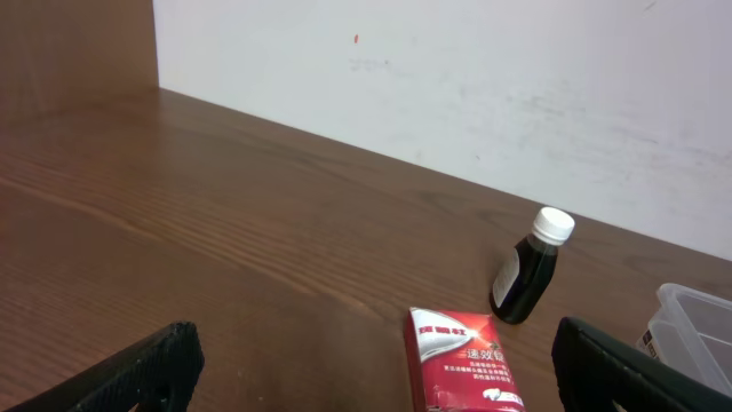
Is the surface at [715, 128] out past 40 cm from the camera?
Yep

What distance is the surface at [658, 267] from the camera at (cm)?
Around 49.8 cm

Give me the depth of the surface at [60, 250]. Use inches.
Around 12.5 in

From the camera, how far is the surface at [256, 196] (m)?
Around 0.449 m

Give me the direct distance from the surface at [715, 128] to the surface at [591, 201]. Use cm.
Around 16.8 cm

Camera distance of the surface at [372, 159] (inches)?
Around 23.7 in

